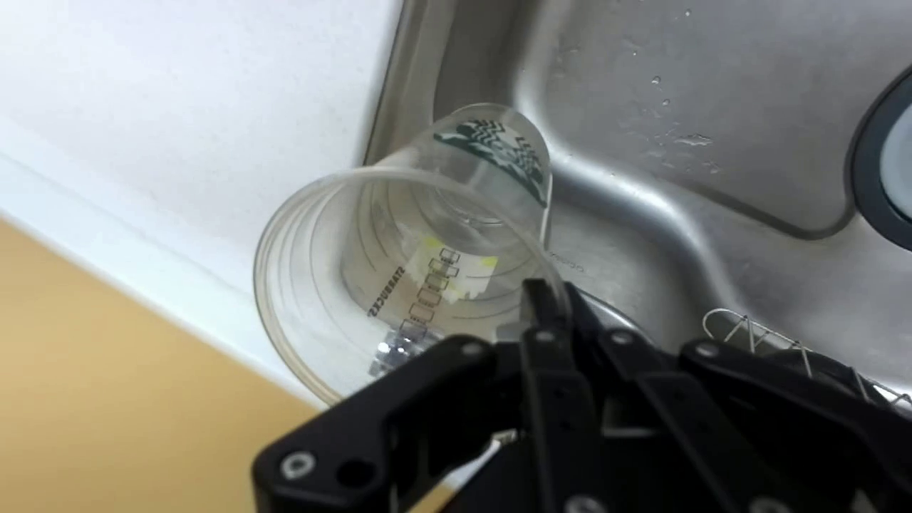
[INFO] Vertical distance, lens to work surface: 30.4 centimetres
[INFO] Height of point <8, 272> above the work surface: 6.8 centimetres
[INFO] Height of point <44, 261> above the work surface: 4.8 centimetres
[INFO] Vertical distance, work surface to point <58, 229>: 2.6 centimetres
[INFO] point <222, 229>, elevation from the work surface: 0.0 centimetres
